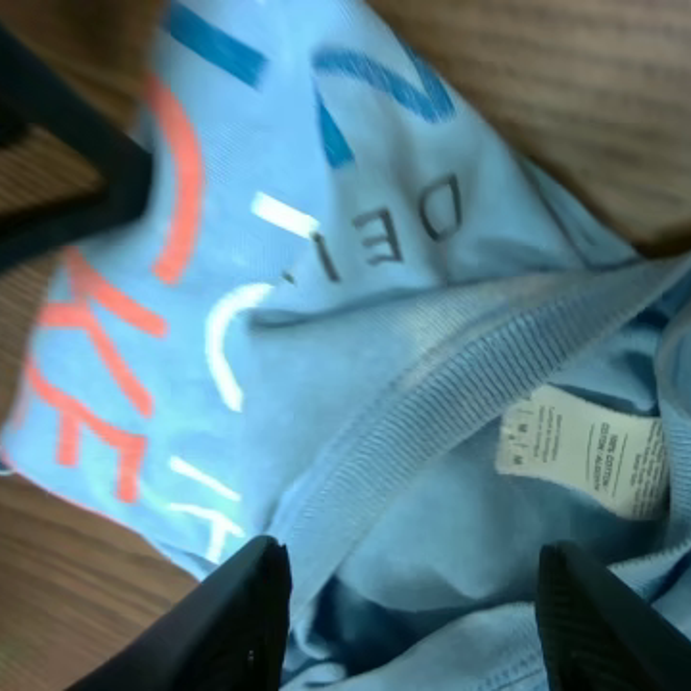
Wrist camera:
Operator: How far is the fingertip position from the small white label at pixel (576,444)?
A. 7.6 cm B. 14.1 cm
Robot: A. 7.6 cm
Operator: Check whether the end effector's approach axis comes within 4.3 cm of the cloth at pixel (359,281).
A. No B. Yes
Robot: B. Yes
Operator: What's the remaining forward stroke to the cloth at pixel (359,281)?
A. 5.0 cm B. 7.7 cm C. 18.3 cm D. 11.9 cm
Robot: B. 7.7 cm
